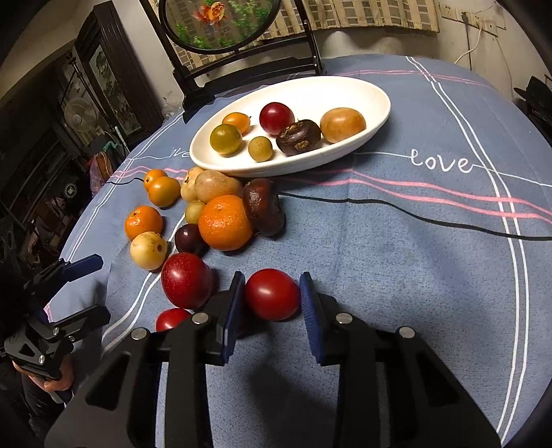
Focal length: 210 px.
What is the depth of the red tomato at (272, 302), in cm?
11.9
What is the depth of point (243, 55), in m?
0.36
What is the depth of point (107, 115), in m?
1.28
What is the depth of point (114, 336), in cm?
13.5
